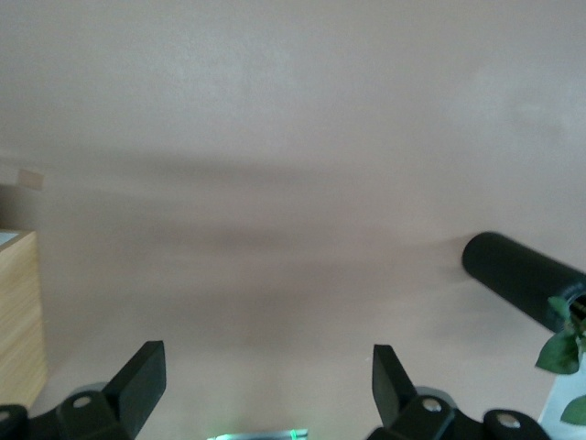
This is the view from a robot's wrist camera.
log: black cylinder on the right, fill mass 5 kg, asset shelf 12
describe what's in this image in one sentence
Two black gripper fingers are over a pale, plain surface, with a light wood box-like object on the left, a black cylinder and green leaves on the right, and a thin green-lit edge at the bottom.
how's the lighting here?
Dim, with soft shadows
Depth check: is the surface at x=82, y=25 in front of the surface at x=115, y=426 from the camera's point of view? Answer yes or no.
no
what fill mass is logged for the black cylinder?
5 kg
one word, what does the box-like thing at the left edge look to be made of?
Wood
Are the camera and the black vase seen at x=517, y=276 more than 40 centimetres apart? Answer yes or no.
yes
